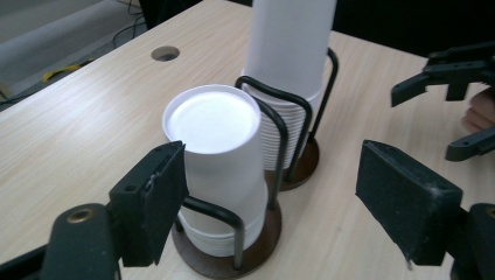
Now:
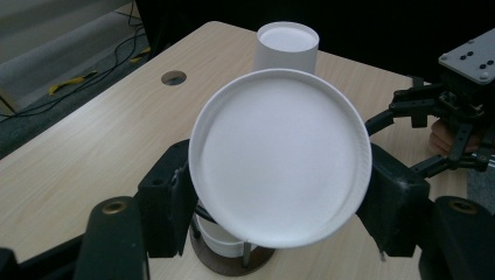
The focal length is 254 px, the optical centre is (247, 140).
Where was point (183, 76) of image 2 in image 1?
[177, 52]
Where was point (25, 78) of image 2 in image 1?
[18, 64]
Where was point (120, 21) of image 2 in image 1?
[120, 9]
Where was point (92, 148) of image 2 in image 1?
[66, 126]
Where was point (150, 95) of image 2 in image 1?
[137, 70]
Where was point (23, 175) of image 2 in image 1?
out of view
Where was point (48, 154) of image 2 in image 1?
[13, 131]
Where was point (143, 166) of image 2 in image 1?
[122, 147]
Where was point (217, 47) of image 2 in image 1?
[216, 23]
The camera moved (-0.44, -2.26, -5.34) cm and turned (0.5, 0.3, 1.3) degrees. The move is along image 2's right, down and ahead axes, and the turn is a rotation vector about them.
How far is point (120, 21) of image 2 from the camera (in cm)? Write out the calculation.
Same point in image 1: (120, 9)
Lens distortion: small
Corrected for the turn = (120, 9) rotated by (-0.5, -0.3, -1.3) degrees = (116, 14)
Shift in y = 14 − 21 = -7 px, too small to triangulate
Depth by eye ≈ 182.5 cm
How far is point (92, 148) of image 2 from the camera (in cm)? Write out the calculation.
Same point in image 1: (66, 126)
Lens distortion: small
Corrected for the turn = (66, 126) rotated by (-0.5, -0.3, -1.3) degrees = (64, 132)
Shift in x = 64 − 92 = -28 px
Pixels from centre = 64 − 247 = -183 px
Depth = (focal length × move right − pixels from centre × move ahead) ÷ shift = (254 × (-0.44) − (-183) × (-5.34)) ÷ (-28) = (-111.76 − 977.22) ÷ (-28) = -1088.98 ÷ (-28) = 38.9 cm
